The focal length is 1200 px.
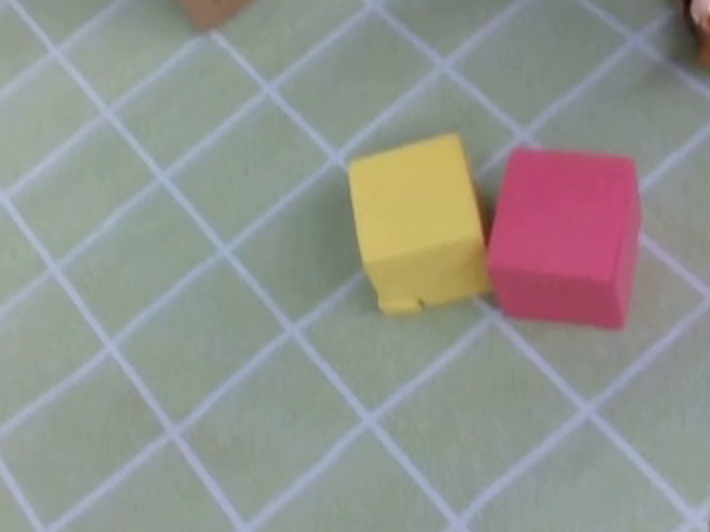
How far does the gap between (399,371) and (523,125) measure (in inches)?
3.59

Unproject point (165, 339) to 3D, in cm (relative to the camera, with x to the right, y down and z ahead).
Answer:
(-6.1, 2.4, 38.9)

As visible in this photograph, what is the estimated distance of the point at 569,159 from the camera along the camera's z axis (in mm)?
338

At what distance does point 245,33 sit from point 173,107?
0.126 ft

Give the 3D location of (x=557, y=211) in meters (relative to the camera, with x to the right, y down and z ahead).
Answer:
(0.055, -0.015, 0.333)

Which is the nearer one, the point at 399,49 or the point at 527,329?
the point at 527,329

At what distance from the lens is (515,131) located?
39.0 cm

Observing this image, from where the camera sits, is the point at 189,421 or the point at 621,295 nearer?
the point at 621,295

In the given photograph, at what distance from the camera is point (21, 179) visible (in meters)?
0.43

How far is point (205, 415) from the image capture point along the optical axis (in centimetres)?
37.4

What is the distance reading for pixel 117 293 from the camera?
40.2cm

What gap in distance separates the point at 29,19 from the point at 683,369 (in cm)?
28.4

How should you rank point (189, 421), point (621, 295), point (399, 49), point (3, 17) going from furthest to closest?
point (3, 17) → point (399, 49) → point (189, 421) → point (621, 295)

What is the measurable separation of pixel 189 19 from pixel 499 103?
0.417ft

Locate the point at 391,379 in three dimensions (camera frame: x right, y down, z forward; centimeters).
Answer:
(1.1, 3.4, 36.3)

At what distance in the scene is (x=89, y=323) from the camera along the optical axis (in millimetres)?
400

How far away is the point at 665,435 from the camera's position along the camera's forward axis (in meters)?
0.34

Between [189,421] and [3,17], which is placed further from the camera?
[3,17]

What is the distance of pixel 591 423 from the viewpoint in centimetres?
34.2

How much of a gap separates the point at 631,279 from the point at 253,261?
0.12m

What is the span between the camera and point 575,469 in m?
0.34

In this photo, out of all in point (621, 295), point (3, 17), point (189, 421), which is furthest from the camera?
point (3, 17)

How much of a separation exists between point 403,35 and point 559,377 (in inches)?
5.45
